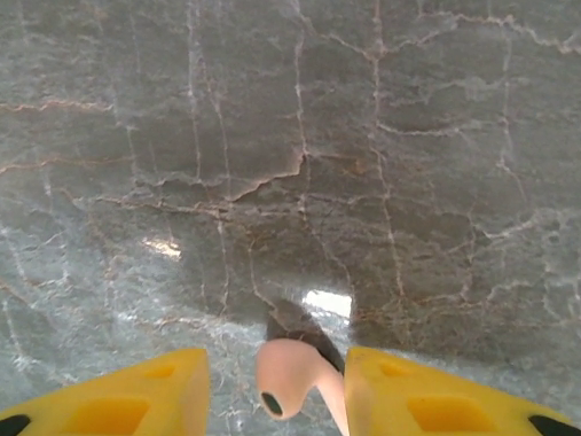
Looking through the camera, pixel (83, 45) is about 8.8 centimetres away.
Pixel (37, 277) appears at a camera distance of 11.2 centimetres.
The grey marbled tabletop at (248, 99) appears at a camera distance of 8.7 centimetres.
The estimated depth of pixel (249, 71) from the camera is 8.5 centimetres.
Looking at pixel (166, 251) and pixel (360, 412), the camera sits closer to pixel (360, 412).
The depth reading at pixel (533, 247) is 8.8 centimetres.
